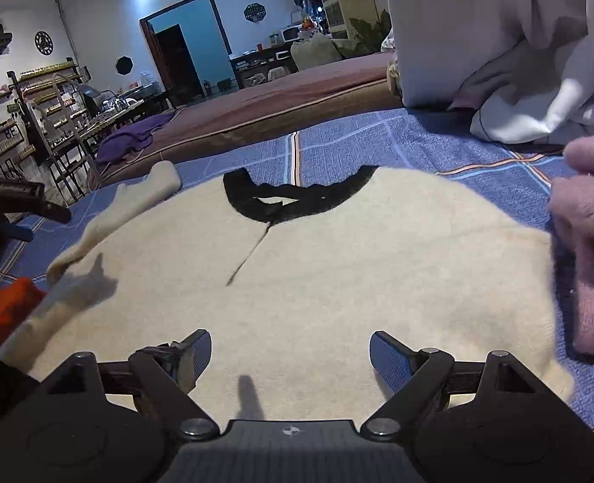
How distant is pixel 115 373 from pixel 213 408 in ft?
0.388

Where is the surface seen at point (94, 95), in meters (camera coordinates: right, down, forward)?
(-2.988, -2.226, 3.666)

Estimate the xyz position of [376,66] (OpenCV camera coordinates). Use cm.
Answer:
(28.3, -63.2, 100.0)

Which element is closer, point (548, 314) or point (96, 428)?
point (96, 428)

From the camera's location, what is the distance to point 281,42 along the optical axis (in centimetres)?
410.1

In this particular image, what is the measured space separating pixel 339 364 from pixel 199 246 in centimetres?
23.2

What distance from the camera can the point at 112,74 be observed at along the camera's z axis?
391.8 cm

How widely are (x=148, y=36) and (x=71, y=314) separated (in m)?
5.162

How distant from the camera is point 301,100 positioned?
947 millimetres

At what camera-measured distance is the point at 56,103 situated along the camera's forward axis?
3.136 m

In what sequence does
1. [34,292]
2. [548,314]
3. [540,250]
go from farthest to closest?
[34,292] > [540,250] > [548,314]

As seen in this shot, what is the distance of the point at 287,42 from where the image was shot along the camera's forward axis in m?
4.006

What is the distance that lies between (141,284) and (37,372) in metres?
0.161

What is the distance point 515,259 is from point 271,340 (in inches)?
6.61

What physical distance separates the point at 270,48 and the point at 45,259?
4637 mm

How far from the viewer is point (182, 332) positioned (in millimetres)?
227

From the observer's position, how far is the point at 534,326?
0.127 meters

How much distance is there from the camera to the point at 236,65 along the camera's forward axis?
427.2 centimetres

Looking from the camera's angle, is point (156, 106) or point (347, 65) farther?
point (156, 106)

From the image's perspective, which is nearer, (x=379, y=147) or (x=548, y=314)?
(x=548, y=314)

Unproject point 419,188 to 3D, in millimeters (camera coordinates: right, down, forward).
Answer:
(126, -55, 307)

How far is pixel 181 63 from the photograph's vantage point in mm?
4216

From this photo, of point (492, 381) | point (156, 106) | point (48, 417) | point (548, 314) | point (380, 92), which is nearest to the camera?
point (48, 417)
